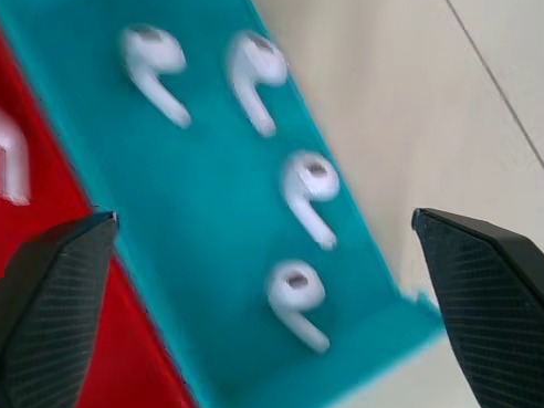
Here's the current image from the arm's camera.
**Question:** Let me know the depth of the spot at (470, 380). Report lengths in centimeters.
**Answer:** The spot at (470, 380) sits about 8.6 cm away.

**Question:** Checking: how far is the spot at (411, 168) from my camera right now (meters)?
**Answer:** Close to 0.232 m.

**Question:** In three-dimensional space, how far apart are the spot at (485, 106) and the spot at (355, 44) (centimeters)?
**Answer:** It comes to 8.0 cm.

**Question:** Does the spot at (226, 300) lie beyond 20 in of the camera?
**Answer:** no

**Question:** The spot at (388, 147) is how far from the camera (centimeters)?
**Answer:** Somewhere near 23.0 cm.

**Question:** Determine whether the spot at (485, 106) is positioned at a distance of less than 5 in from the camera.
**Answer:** no

